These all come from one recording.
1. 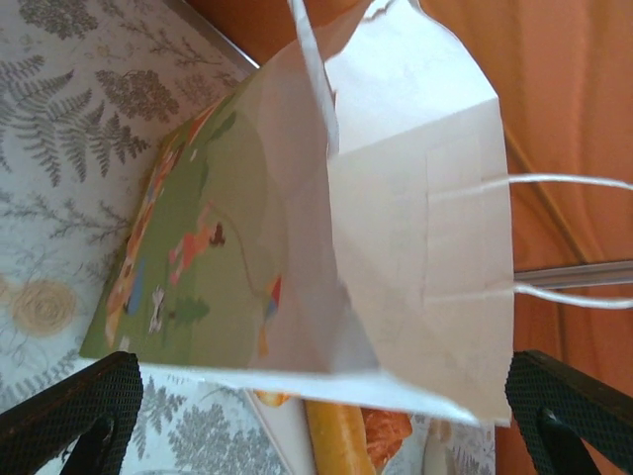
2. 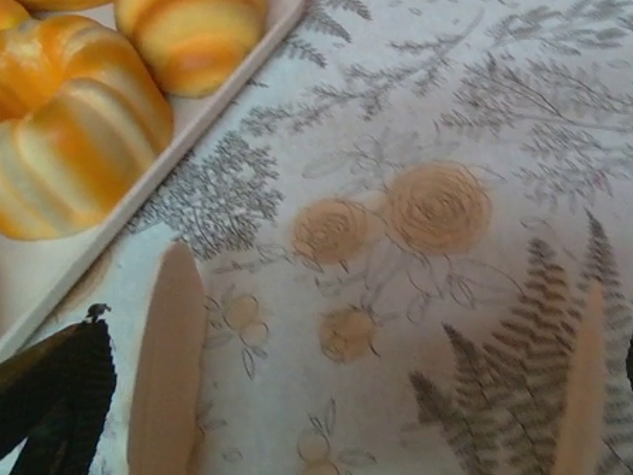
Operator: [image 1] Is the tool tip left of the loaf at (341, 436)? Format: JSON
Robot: {"result": true}
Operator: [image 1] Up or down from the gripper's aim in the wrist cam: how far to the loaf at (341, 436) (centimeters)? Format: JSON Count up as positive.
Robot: {"up_cm": -27.6}
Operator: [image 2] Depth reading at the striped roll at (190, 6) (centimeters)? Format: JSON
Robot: {"result_cm": 23.2}
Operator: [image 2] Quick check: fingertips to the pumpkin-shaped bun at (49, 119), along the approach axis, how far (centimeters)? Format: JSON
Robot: {"result_cm": 10.6}
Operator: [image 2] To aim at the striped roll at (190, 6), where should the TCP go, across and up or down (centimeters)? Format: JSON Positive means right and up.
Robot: {"right_cm": -7.5, "up_cm": 2.5}
